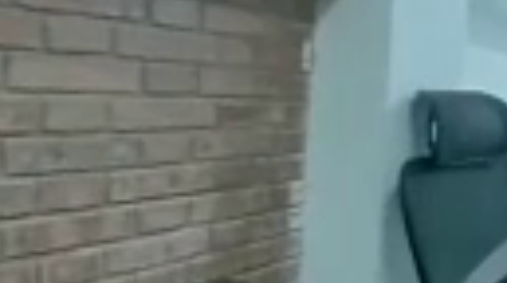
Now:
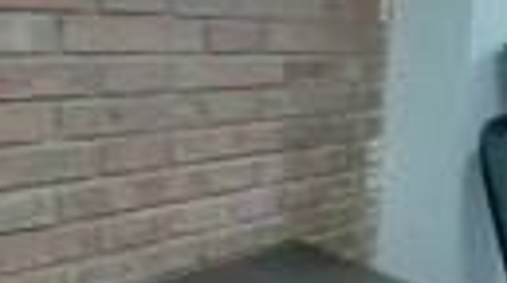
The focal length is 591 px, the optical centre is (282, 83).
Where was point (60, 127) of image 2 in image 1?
[3, 164]
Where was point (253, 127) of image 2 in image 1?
[186, 168]
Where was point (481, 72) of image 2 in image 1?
[397, 117]
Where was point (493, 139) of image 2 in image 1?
[410, 179]
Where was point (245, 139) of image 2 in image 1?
[178, 179]
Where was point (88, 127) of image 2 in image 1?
[30, 164]
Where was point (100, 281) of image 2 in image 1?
out of view
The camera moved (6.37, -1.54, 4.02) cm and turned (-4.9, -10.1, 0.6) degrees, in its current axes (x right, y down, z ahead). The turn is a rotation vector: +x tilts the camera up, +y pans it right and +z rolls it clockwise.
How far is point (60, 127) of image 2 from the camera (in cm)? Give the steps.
Match in image 1: (3, 164)
Lens distortion: too large to triangulate
Depth by eye ≈ 77.9 cm
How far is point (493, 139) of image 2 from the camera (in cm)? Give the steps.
Match in image 1: (410, 179)
Lens distortion: too large to triangulate
Depth by eye ≈ 102.7 cm
